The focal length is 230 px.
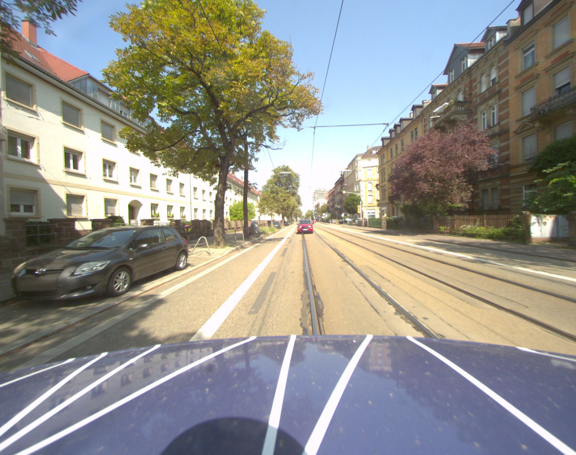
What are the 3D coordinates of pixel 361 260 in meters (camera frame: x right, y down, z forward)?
(2.64, 1.18, 8.04)

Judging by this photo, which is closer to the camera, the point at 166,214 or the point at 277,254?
the point at 277,254

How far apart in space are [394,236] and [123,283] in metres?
17.0

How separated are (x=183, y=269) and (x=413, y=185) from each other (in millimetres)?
19802

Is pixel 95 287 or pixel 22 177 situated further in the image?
pixel 22 177

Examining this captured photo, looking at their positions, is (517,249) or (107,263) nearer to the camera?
(107,263)

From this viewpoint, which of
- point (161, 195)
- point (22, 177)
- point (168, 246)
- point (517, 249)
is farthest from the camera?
point (161, 195)

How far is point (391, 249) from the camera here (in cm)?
1042

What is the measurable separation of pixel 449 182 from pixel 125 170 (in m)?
26.3

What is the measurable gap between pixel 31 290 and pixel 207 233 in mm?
17433

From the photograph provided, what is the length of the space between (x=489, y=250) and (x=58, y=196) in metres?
23.7

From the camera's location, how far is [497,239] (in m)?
12.4

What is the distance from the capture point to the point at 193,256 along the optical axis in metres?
10.9

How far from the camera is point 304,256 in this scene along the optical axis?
928cm

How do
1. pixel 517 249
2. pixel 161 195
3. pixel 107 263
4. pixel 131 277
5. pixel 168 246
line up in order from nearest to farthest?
1. pixel 107 263
2. pixel 131 277
3. pixel 168 246
4. pixel 517 249
5. pixel 161 195

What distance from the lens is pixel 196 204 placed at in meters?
32.0

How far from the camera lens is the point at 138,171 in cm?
2106

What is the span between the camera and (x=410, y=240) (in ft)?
47.9

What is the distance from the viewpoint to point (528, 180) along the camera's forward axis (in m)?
16.5

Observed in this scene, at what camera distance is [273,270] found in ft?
25.2

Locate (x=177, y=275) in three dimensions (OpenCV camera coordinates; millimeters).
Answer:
(-3580, 1556, 7504)

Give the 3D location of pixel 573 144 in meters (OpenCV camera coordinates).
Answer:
(15.79, -4.61, 11.94)

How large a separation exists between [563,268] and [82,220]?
23.8m
